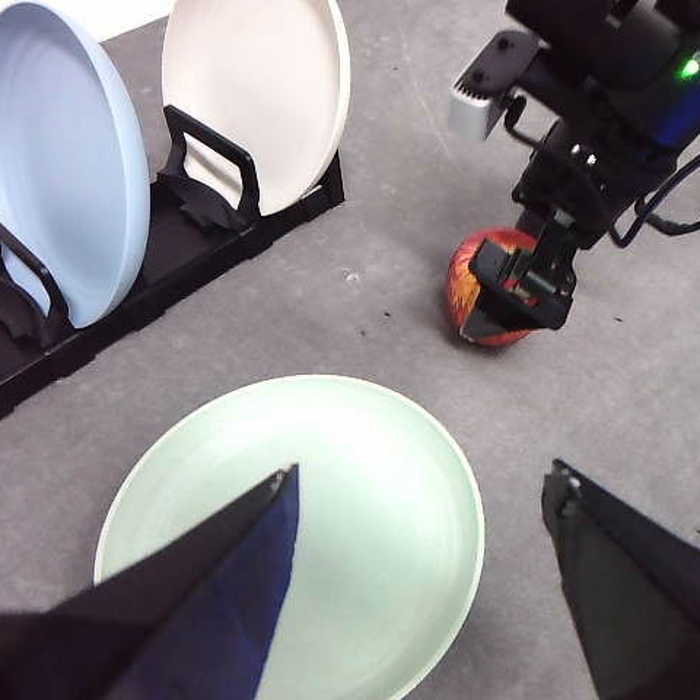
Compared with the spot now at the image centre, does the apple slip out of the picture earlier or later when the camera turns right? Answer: later
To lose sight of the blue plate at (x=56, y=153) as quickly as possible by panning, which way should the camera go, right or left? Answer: right
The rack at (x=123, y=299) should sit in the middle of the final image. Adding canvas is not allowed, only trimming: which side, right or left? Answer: right
